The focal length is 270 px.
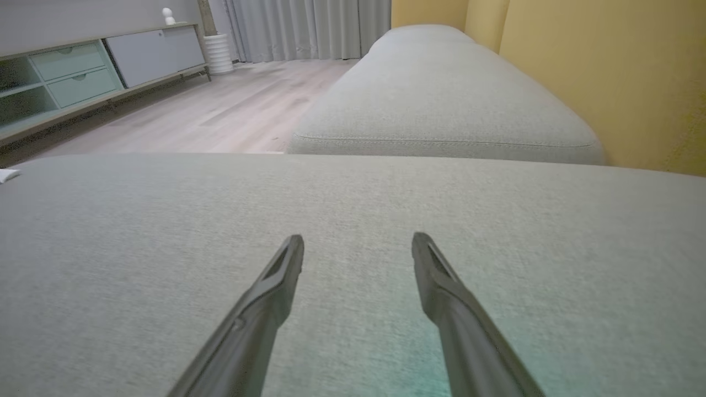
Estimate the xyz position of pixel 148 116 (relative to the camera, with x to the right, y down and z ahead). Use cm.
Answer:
(-140.3, -71.5, 182.1)

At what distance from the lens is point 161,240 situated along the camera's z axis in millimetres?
195

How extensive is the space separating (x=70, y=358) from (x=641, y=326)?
28.7 centimetres

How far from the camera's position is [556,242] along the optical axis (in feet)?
0.577

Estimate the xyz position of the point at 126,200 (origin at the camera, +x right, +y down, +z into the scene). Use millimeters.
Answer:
(-211, -19, 247)

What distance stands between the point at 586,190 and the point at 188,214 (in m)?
0.341

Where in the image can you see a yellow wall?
(607, 72)

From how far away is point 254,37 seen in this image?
10.668 ft

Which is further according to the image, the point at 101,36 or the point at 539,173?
the point at 101,36

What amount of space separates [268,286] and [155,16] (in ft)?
10.815

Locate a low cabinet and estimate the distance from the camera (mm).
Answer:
(83, 66), 1553 mm

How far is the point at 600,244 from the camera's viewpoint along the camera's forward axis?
0.570ft

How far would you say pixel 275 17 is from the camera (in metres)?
3.102

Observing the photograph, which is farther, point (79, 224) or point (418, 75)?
point (418, 75)

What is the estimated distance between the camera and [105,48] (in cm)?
165.9

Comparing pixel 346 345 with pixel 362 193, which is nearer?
pixel 346 345

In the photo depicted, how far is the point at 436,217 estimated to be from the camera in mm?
200

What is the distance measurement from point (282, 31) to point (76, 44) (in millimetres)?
2219

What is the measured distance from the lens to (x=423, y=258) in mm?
93
